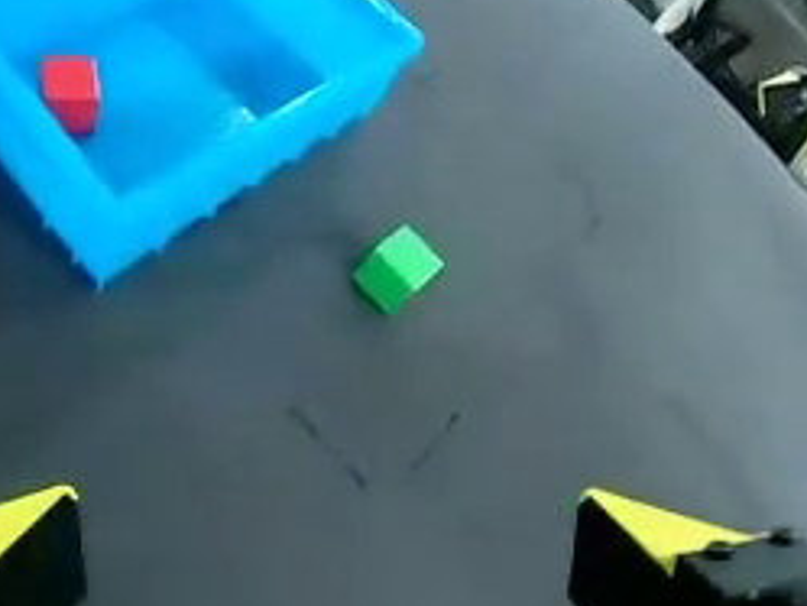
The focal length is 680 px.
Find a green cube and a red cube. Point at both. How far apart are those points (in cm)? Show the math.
Green cube: pixel (400, 267), depth ~ 34.1 cm
Red cube: pixel (69, 76), depth ~ 31.8 cm
Difference in the image plane ~ 19.1 cm
Depth difference = 34.1 - 31.8 = 2.3 cm
Total distance = sqrt(difference in the image plane**2 + depth difference**2) = sqrt(19.1**2 + 2.3**2) = 19.2 cm
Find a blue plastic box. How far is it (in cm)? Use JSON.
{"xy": [234, 34], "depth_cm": 42.3}
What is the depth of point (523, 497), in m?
0.330
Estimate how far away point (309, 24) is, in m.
0.418
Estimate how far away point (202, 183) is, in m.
0.294
